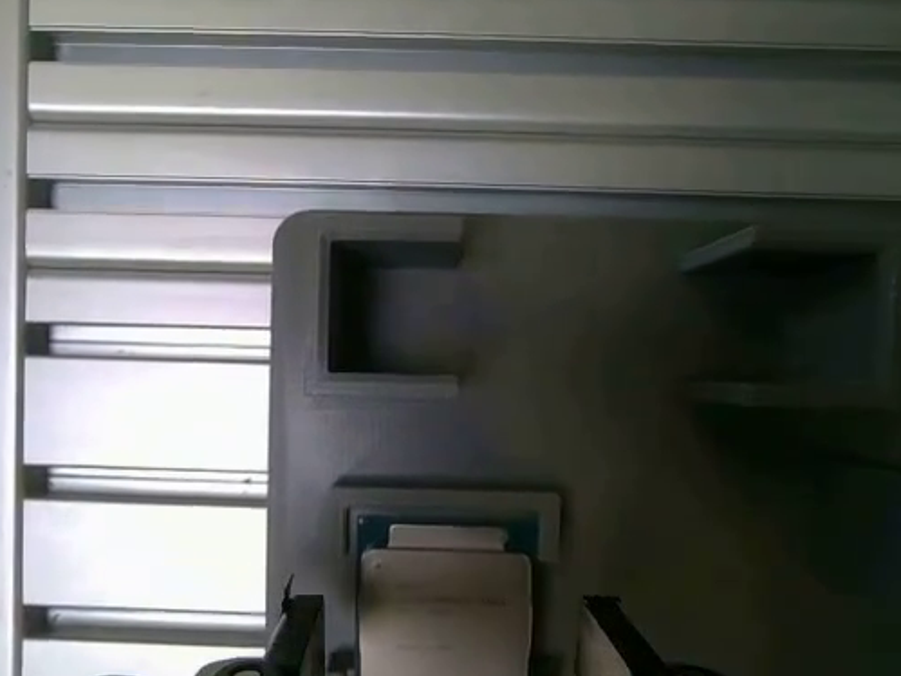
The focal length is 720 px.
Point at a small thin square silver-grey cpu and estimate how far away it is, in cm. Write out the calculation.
Pixel: (445, 617)
Edge pixels: (360, 625), (531, 625)
Size in pixels = 531 - 360 = 171 px
Real size ≈ 4.2 cm
Depth = focal length × real size / size in pixels = 720 × 4.2 / 171 = 17.7 cm
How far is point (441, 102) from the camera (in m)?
0.192
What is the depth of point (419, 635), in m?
0.175
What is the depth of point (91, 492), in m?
0.199
